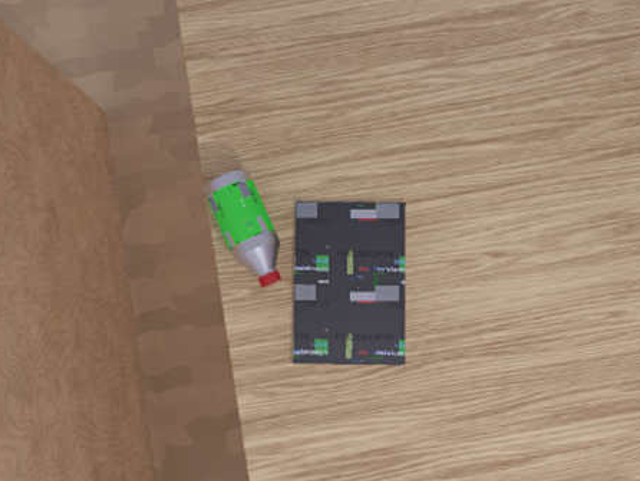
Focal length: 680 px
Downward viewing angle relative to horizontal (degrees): 83
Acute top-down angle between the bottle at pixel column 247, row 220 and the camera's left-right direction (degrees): 66
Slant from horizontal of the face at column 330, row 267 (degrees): 0
